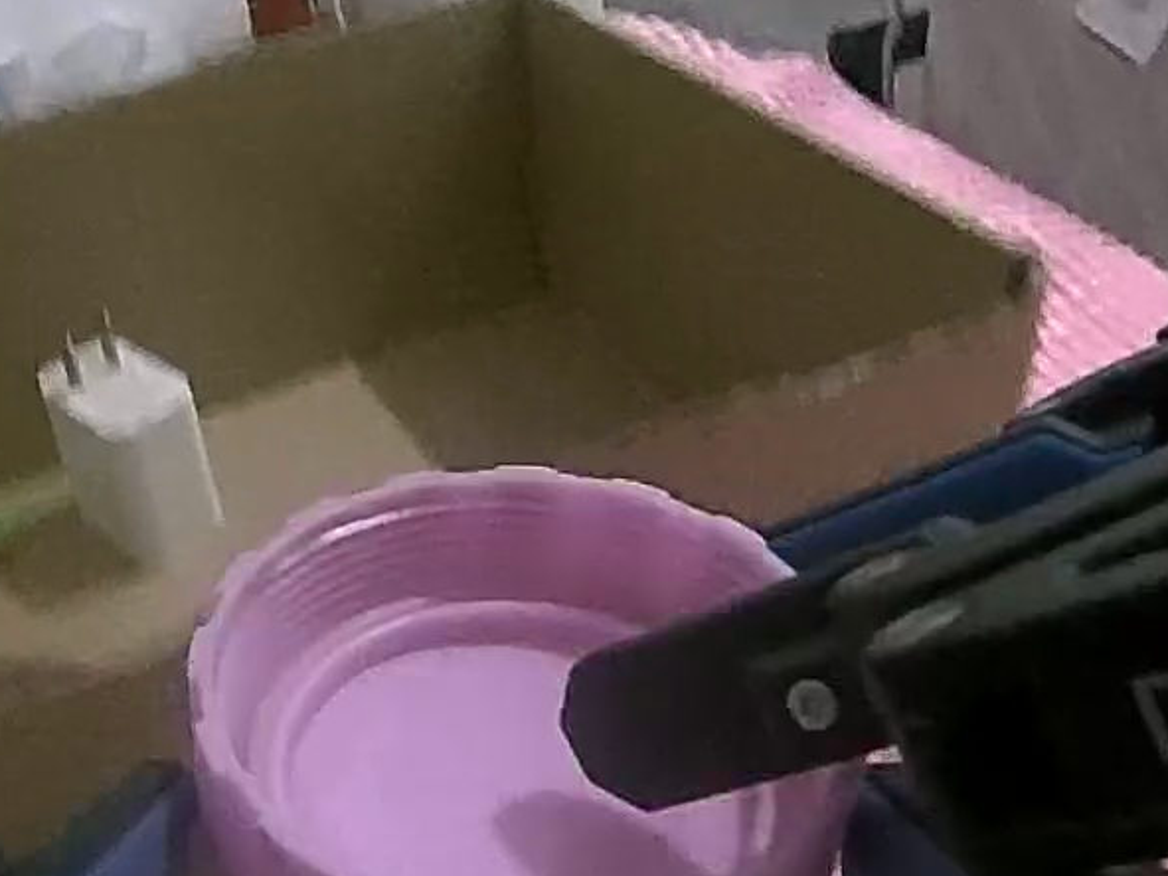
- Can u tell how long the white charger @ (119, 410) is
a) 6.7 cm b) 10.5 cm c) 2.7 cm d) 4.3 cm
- a
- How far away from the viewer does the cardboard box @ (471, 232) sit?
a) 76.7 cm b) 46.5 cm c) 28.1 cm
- b
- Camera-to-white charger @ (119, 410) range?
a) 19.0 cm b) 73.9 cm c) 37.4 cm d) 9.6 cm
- c
